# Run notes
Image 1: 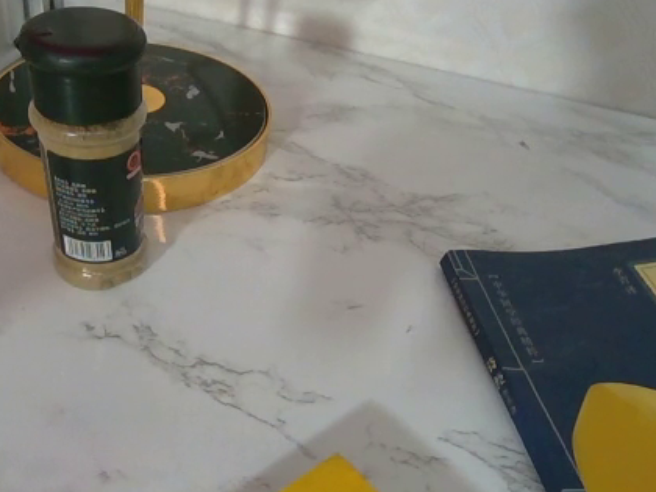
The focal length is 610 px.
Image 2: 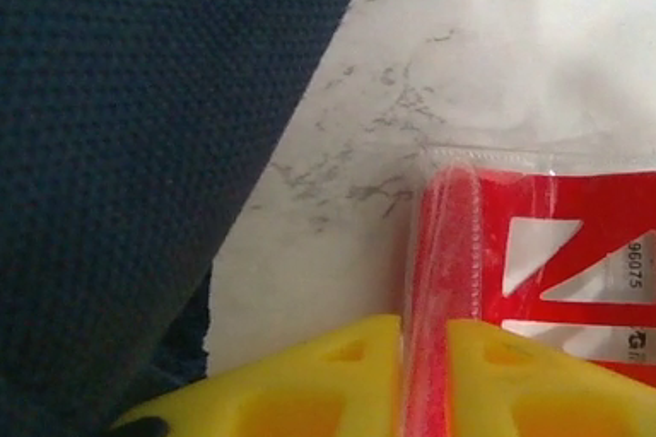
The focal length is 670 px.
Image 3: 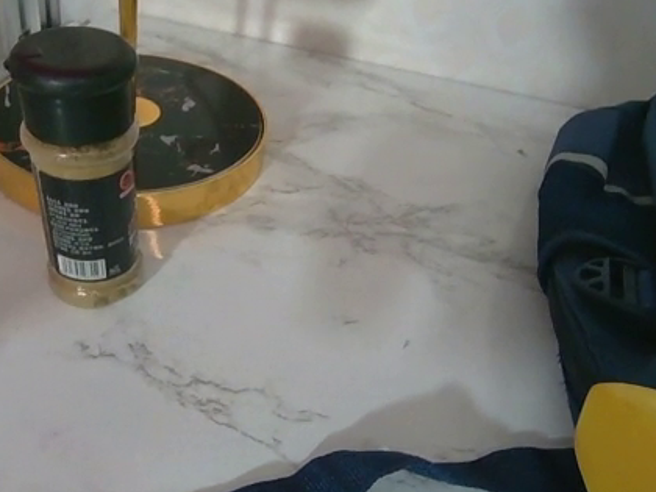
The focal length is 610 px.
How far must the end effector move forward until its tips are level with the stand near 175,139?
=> 23.7 centimeters
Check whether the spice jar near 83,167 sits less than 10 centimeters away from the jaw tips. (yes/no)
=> no
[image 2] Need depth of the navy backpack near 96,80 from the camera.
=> 5.8 centimeters
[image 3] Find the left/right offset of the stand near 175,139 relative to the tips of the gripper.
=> 5.2 centimeters left
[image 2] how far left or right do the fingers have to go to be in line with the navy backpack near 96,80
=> 2.9 centimeters left
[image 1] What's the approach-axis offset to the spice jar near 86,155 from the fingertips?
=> 12.7 centimeters
